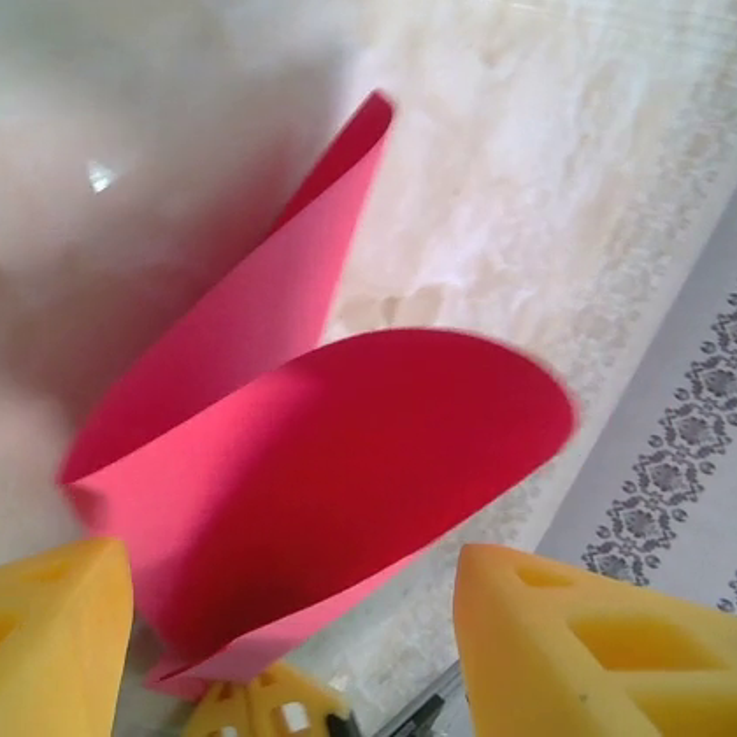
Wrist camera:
the paper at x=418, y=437 axial distance ahead of gripper - 1.0 inches
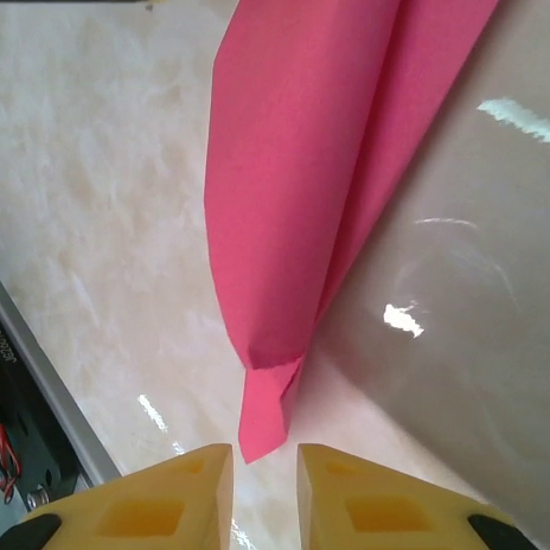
the pink paper at x=330, y=88 axial distance ahead of gripper - 0.9 inches
